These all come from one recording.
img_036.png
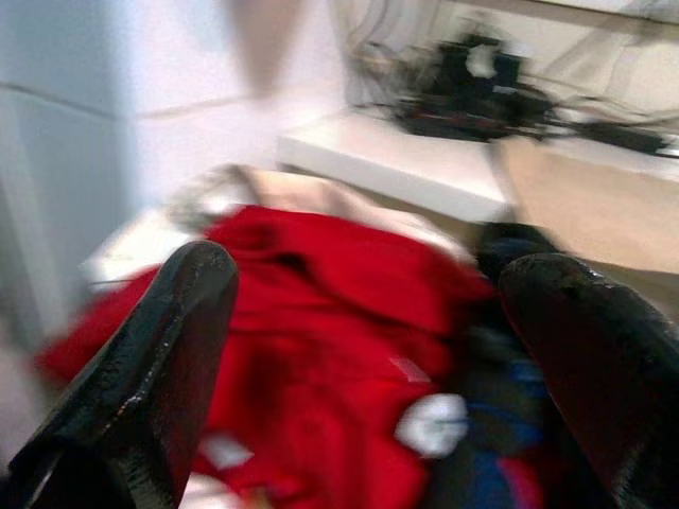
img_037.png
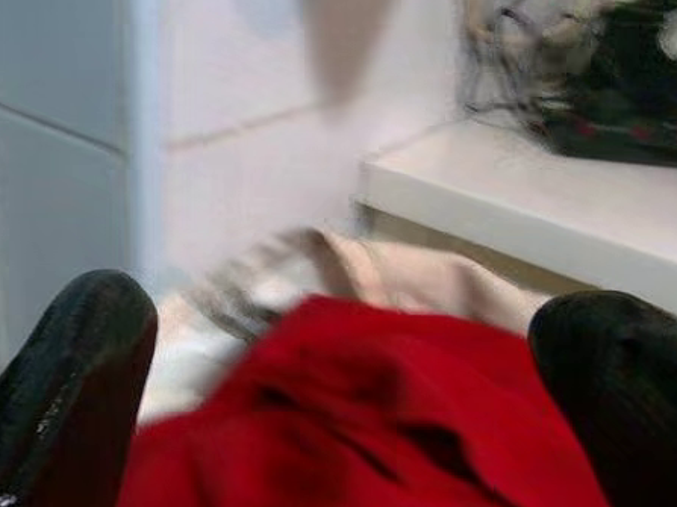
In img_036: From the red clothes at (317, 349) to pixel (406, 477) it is 7.7 centimeters.
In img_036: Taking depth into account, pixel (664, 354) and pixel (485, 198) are 43.5 centimeters apart.
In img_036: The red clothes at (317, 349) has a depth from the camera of 23.5 centimeters.
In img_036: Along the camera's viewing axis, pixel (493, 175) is 54.0 centimeters out.
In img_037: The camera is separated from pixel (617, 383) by 8.0 centimeters.
